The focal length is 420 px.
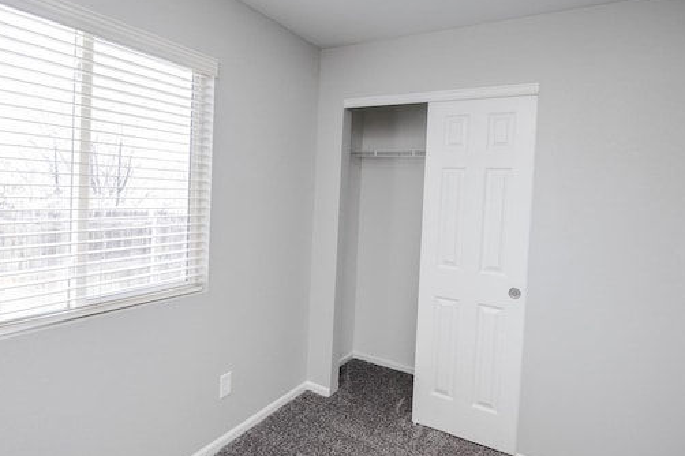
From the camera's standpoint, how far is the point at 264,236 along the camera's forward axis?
2.68m

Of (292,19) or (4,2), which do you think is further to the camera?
(292,19)

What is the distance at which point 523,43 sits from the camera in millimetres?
2418

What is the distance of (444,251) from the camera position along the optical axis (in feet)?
9.09

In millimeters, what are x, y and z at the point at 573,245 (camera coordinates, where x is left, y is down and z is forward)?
(-1255, 87, 2352)

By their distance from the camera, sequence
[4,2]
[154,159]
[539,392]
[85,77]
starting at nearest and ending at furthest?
[4,2]
[85,77]
[154,159]
[539,392]

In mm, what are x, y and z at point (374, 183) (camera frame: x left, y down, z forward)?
(-275, -397, 3671)

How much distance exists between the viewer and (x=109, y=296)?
71.8 inches

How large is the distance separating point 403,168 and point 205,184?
6.02 feet

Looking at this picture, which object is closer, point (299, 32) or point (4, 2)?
point (4, 2)

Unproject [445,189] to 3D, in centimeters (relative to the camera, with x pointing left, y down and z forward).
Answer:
(-66, -26, 273)

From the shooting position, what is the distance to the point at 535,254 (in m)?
2.45

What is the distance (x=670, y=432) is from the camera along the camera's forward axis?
220cm

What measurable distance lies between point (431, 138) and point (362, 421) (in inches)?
75.5

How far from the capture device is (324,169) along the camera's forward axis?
3.09 m

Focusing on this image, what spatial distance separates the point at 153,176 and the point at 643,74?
2.51 m

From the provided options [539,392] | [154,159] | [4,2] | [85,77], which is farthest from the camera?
[539,392]

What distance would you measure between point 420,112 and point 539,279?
1622 mm

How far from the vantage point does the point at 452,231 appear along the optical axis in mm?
2732

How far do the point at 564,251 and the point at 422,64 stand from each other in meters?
1.42

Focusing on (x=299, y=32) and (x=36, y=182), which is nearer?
(x=36, y=182)

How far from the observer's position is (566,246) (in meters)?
2.37

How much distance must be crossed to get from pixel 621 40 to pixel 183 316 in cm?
269
